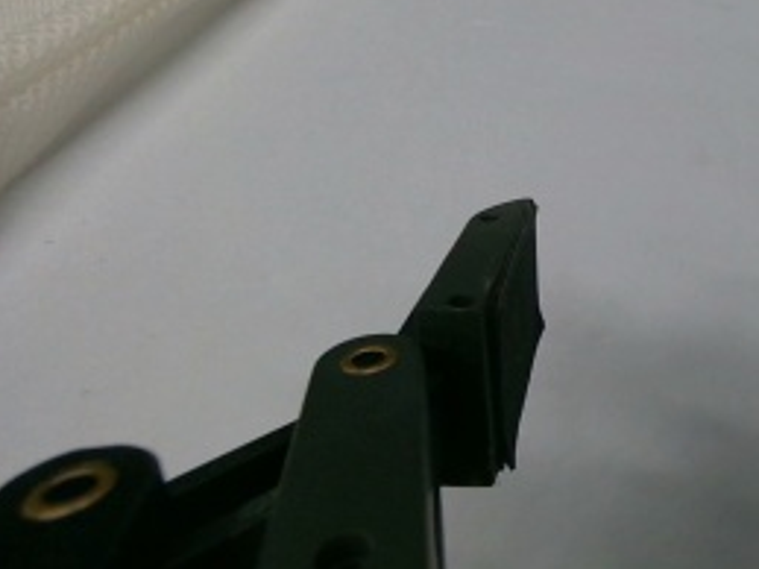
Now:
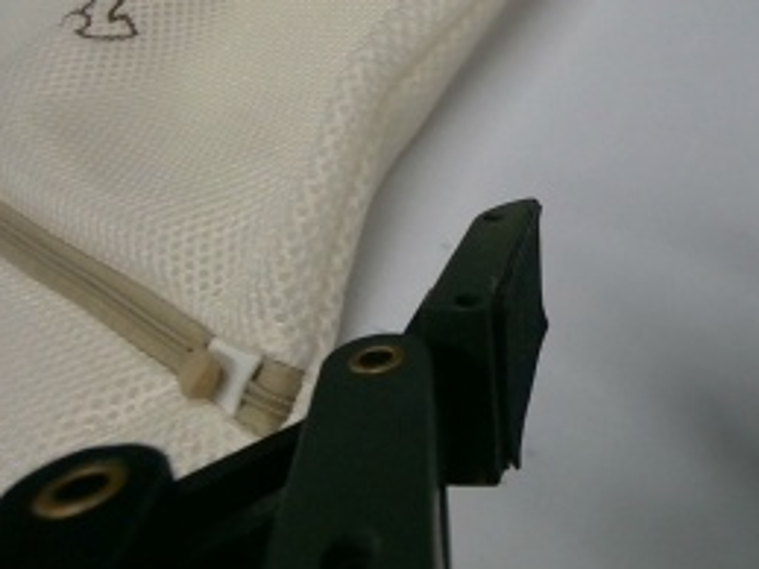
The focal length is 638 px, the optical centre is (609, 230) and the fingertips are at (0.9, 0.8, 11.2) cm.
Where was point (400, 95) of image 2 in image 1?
[7, 110]
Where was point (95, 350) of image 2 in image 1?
out of view
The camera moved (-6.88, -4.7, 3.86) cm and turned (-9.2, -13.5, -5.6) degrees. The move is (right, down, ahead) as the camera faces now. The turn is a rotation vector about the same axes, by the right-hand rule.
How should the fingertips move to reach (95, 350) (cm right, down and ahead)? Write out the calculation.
In image 1: out of view, so can't triangulate
Depth ≈ 18.3 cm
Right of the camera ≈ -14.9 cm
Down from the camera ≈ 3.5 cm
Offset = (right, down, depth) - fingertips = (-14.9, 3.5, 18.3) - (0.9, 0.8, 11.2) = (-15.8, 2.7, 7.1) cm
Between the fingers? no
